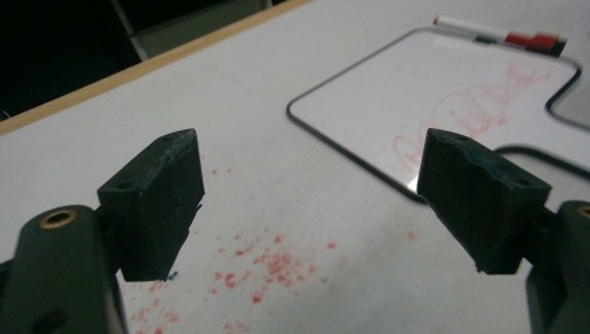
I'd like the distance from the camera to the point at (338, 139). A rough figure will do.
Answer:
23 centimeters
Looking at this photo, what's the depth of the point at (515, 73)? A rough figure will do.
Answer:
26 centimeters
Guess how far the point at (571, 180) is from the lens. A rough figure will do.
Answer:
18 centimeters
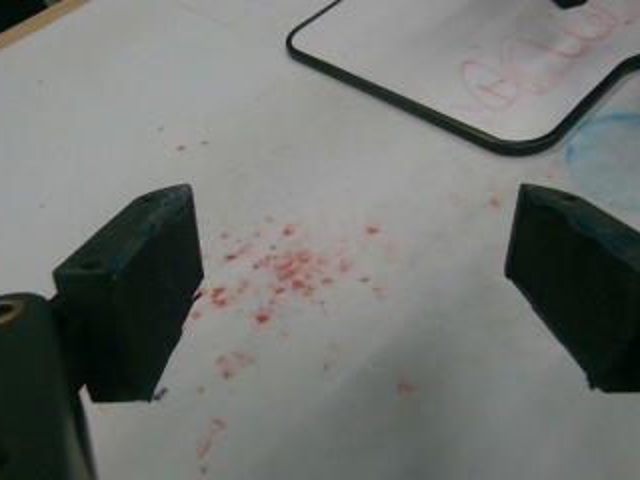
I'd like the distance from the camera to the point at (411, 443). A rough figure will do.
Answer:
12 centimeters
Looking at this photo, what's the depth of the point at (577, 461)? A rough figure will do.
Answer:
11 centimeters
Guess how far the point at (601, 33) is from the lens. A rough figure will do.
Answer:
19 centimeters
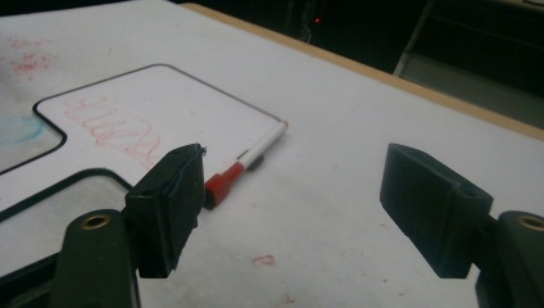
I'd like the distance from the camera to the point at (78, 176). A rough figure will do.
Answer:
21 centimeters
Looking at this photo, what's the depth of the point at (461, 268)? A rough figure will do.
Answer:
7 centimeters
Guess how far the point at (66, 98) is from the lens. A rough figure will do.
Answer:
28 centimeters
